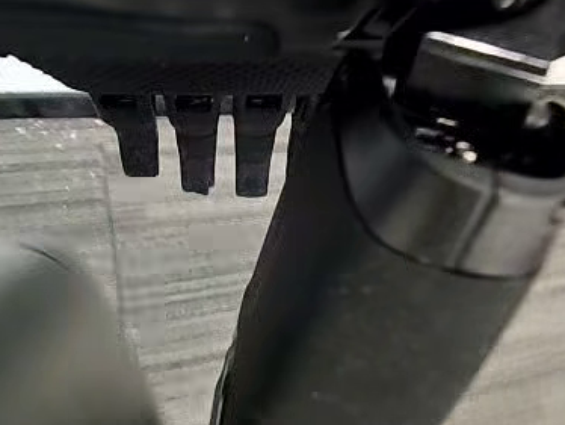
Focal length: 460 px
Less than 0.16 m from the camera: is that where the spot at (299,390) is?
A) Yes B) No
A
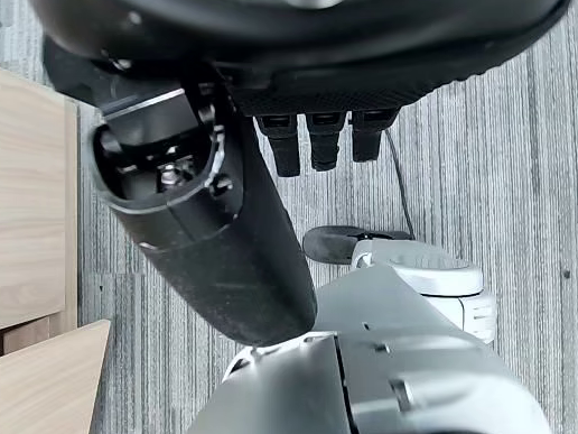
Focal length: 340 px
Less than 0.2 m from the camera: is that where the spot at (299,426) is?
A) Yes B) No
A
